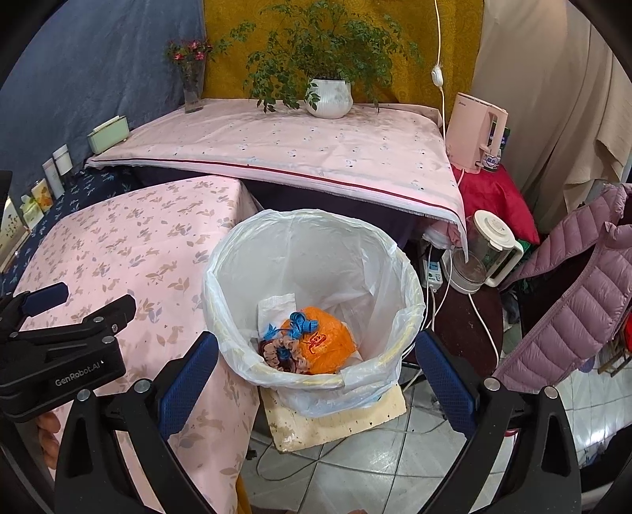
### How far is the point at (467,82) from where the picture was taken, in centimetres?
53.6 centimetres.

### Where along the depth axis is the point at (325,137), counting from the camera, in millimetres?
559 millimetres.

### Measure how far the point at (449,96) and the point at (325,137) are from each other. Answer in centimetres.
53.3 centimetres.

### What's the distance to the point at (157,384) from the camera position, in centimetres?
6.7 centimetres.

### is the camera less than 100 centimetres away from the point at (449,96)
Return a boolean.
True

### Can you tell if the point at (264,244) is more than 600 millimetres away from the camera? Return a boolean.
False

